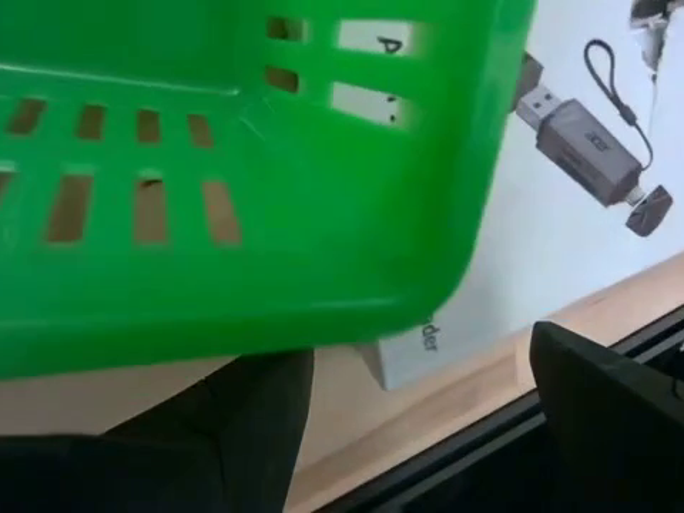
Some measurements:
The spot at pixel <540, 378> is at a depth of 9.7 cm.
Between the spot at pixel <154, 418> and the spot at pixel <80, 419>, the distance is 8.8 cm.
Along the camera's viewing axis, the spot at pixel <626, 419> is 6.8 cm out.
Between the spot at pixel <80, 419> and the spot at pixel <574, 378>, the lens is nearest to the spot at pixel <574, 378>.
The distance separating the spot at pixel <227, 423> and the spot at pixel <574, 378> is roughly 6.2 cm.
The range from the camera to the spot at pixel <227, 423> is 6.2 cm.
The spot at pixel <231, 392> and the spot at pixel <626, 419> sit about 6.1 cm from each other.
